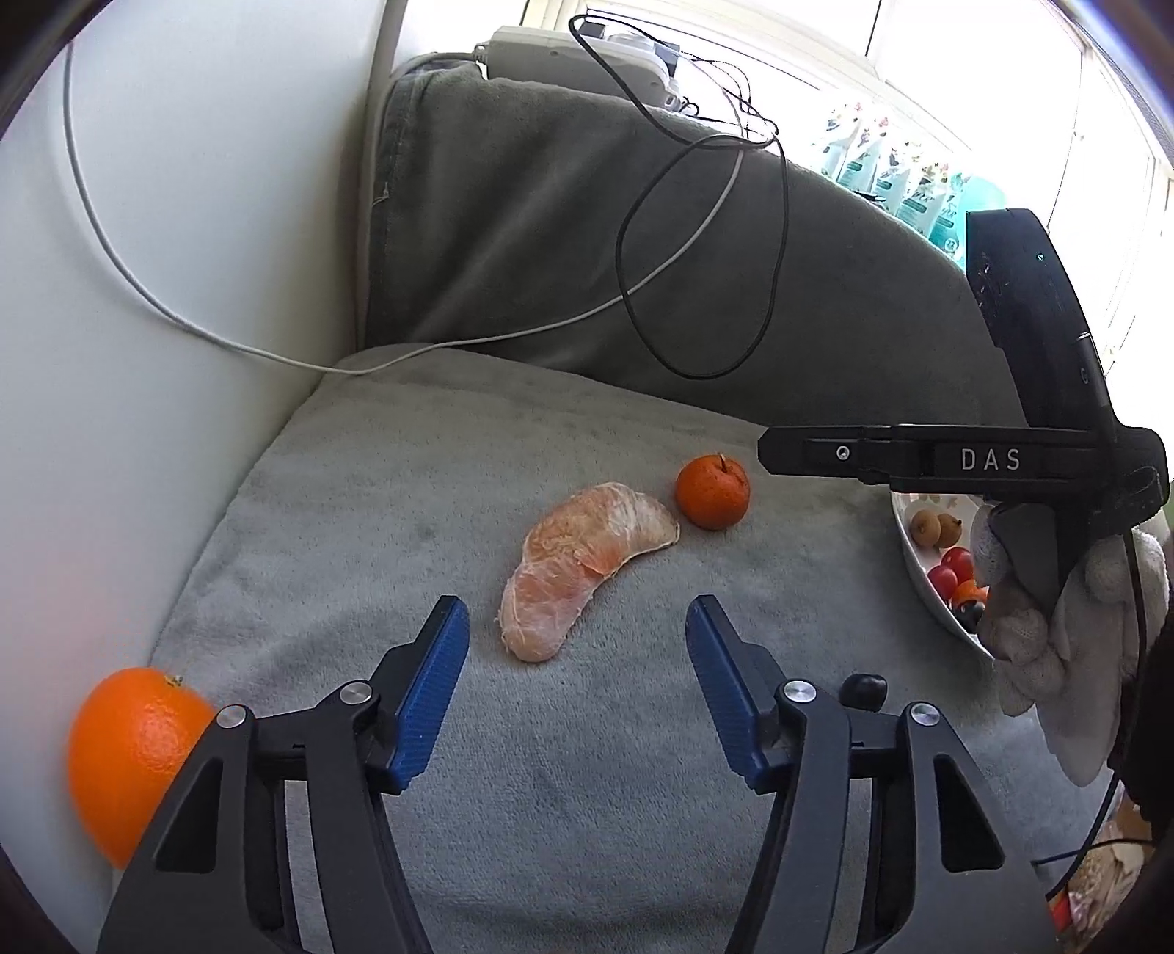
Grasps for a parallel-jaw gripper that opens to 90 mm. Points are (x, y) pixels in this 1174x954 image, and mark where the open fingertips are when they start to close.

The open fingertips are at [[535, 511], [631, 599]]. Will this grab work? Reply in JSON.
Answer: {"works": true}

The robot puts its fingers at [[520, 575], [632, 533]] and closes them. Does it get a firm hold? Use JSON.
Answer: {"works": false, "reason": "too_narrow"}

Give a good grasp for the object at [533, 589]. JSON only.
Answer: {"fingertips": [[537, 512], [631, 591]]}

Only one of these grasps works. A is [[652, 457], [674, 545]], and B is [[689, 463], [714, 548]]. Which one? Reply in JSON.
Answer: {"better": "B", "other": "slips"}

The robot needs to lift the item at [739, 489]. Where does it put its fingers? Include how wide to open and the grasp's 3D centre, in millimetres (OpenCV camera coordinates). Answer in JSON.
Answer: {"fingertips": [[650, 455], [767, 554]], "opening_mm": 85, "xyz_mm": [70, 8, 237]}

